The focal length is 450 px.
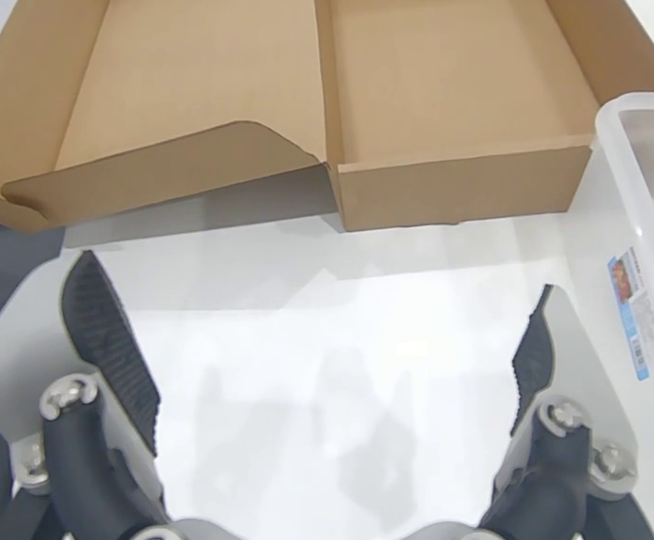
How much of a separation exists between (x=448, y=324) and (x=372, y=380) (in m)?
0.06

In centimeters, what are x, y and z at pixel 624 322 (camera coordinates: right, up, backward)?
(13.9, -2.5, -21.6)

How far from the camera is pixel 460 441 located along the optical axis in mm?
242

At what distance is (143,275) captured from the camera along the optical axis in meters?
0.29

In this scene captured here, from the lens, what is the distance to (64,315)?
0.292 ft

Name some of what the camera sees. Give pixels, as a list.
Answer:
- clear plastic bin [643, 222]

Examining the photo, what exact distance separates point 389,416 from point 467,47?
301 mm

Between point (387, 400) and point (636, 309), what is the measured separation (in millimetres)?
127

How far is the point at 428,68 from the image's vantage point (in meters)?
0.36

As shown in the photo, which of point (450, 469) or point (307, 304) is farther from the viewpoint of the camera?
point (307, 304)

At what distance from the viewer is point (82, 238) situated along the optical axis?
31.3 cm

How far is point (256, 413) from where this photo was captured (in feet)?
0.83

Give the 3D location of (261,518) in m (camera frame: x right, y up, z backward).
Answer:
(-0.034, -0.129, -0.229)

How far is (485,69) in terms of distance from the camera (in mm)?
360

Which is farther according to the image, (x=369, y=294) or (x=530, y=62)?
(x=530, y=62)

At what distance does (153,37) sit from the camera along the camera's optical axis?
33.8cm

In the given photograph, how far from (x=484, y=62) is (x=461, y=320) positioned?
8.70 inches

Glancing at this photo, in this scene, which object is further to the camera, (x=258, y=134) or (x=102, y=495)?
(x=258, y=134)
